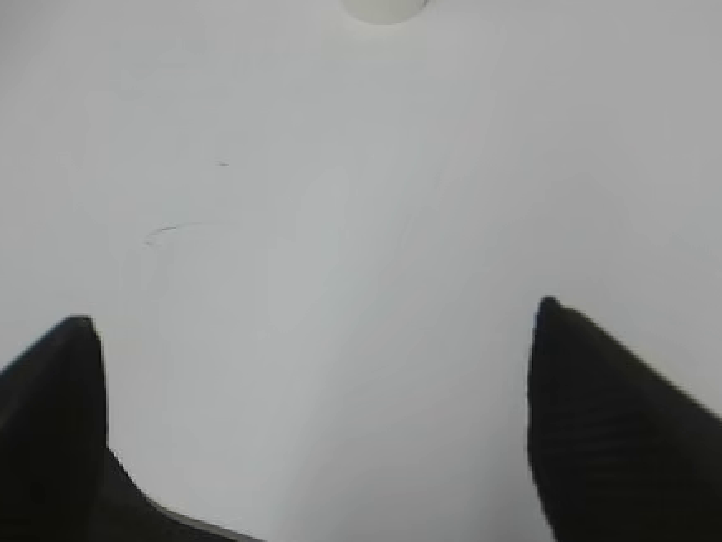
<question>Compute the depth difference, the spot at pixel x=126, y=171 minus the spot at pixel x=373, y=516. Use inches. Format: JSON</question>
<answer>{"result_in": 2.9}</answer>
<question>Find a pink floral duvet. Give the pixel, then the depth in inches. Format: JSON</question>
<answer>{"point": null, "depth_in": null}</answer>
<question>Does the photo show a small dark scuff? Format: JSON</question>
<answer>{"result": true}</answer>
